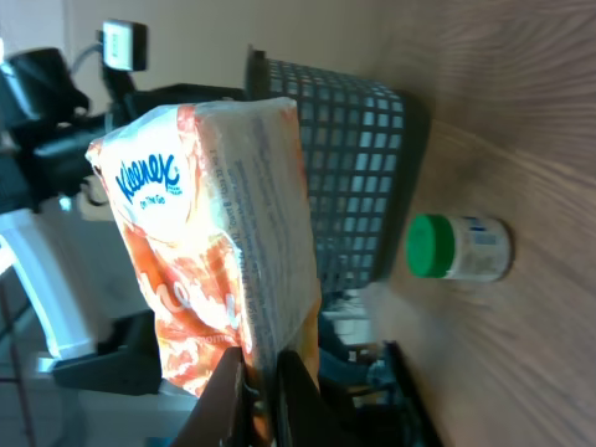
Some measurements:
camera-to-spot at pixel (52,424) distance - 361.4 centimeters
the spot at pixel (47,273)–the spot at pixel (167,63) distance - 69.4 centimeters
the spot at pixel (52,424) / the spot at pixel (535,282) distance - 448.6 centimeters
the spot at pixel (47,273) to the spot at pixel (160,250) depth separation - 31.1 centimeters
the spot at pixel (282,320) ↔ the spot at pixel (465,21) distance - 57.2 centimeters
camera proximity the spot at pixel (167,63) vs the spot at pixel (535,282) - the spot at pixel (535,282)
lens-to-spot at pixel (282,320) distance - 8.7 centimeters
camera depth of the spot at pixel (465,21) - 53.2 centimeters
